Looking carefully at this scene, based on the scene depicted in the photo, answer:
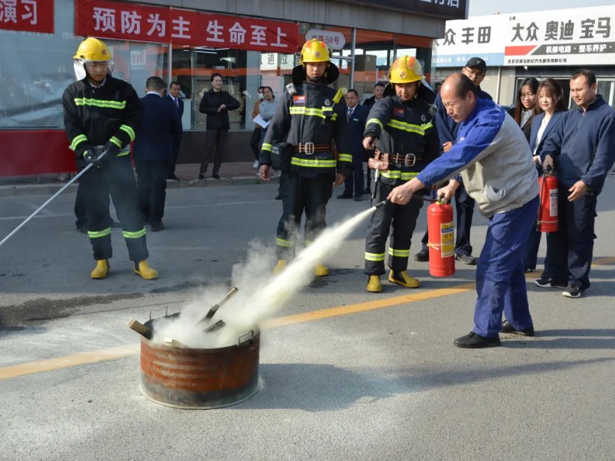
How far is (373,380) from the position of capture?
422 cm

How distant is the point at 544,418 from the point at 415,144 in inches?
117

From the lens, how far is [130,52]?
1485 cm

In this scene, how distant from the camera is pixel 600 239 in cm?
902

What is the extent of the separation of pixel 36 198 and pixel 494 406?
28.8ft

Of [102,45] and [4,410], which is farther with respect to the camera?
[102,45]

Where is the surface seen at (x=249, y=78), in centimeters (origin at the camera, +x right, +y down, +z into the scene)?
(-147, -384, 1712)

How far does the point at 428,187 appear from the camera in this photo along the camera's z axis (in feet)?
15.2

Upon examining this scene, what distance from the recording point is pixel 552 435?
3.58 meters

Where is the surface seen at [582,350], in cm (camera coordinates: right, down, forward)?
(198, 87, 489)

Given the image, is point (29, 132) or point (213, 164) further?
point (213, 164)

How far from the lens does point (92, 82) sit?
19.8 feet

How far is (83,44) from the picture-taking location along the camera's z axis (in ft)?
19.2

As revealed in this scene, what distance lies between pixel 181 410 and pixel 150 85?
6012mm

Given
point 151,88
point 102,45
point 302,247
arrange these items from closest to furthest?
point 102,45, point 302,247, point 151,88

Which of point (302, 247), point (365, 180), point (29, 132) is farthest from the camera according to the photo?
point (365, 180)

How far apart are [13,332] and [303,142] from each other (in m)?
2.93

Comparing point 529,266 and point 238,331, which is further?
point 529,266

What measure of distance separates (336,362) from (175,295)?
1.96m

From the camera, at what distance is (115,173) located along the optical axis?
6.21 metres

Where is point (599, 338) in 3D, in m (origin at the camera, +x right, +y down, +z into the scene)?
(2.22, 0.82, 5.15)

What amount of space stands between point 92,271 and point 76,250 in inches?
43.7

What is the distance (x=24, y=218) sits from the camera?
9.08 meters
